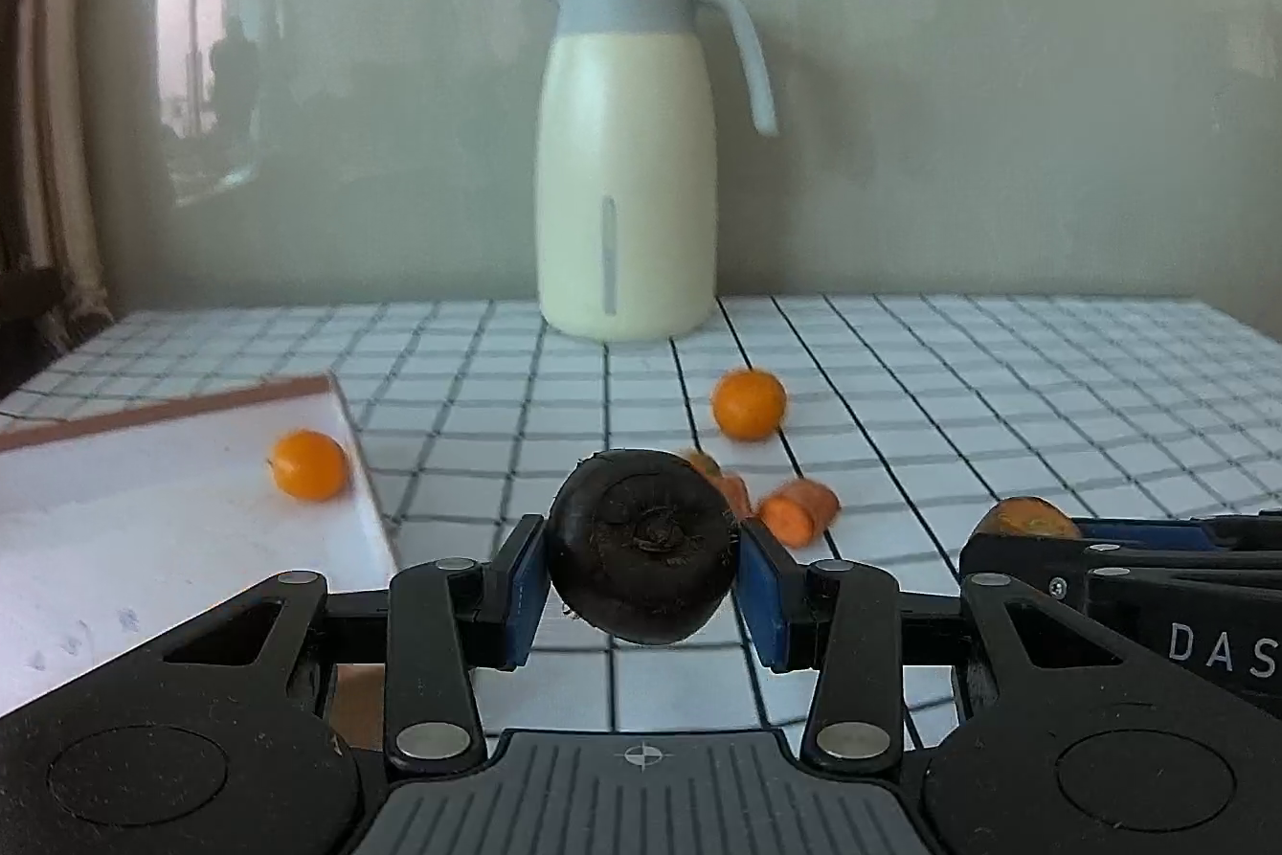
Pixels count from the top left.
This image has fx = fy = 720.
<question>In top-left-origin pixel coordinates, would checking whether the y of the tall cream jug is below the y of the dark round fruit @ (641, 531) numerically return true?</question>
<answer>Yes.</answer>
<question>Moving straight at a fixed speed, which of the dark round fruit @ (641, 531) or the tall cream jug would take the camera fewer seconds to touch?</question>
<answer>The dark round fruit.</answer>
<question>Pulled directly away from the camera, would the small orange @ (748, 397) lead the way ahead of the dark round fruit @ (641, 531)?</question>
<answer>Yes.</answer>
